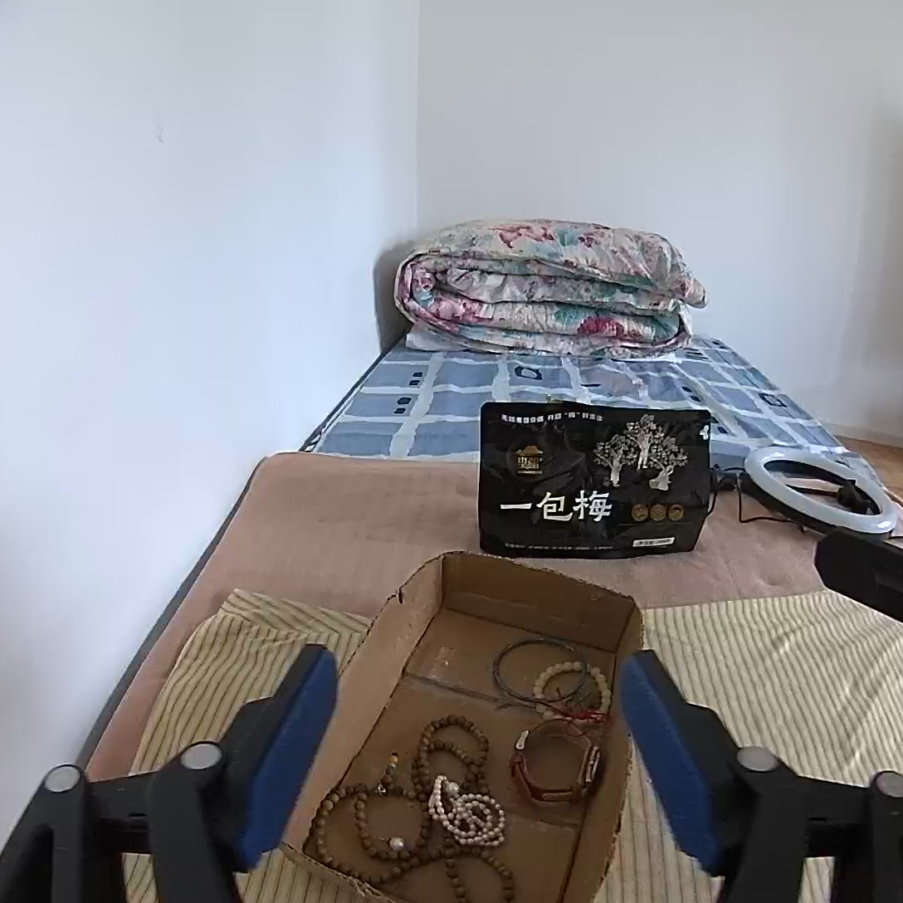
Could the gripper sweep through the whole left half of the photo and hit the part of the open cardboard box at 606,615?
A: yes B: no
B: no
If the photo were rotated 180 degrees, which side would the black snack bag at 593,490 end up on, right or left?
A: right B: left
B: left
